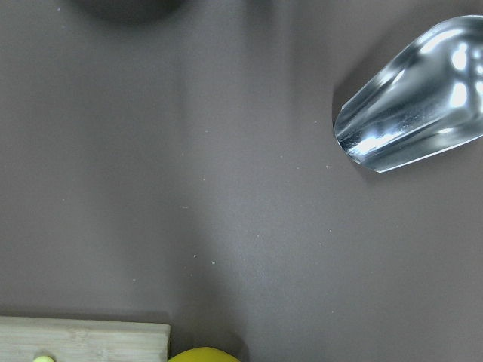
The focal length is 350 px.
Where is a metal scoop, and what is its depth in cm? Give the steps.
Location: (418, 109)
Endpoints: (400, 53), (437, 152)
Apparent size = sqrt((437 - 400)**2 + (152 - 53)**2) = 106 px
Real size ~ 9.1 cm
Distance from the camera = focal length * real size / apparent size = 350 * 9.1 / 106 = 30.0 cm
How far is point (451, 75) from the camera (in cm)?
29.2
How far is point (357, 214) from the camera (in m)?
0.340
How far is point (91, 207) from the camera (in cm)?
33.2
